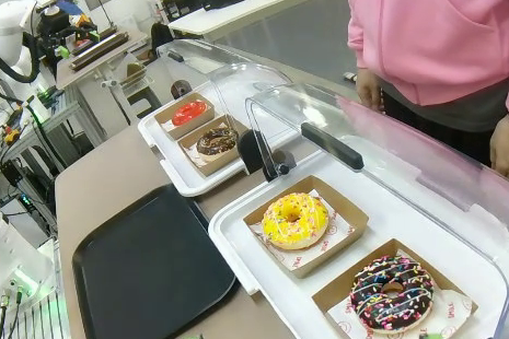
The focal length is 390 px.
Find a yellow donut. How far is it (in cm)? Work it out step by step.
Pixel: (295, 220)
Edges: (263, 221), (327, 221)
Apparent size = 327 - 263 = 64 px
Real size ≈ 9.2 cm
Depth = focal length · real size / apparent size = 390 · 9.2 / 64 = 56.1 cm
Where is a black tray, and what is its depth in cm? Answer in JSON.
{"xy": [151, 273], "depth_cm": 60.6}
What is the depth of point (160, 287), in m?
0.581
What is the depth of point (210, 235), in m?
0.586
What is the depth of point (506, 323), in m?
0.282
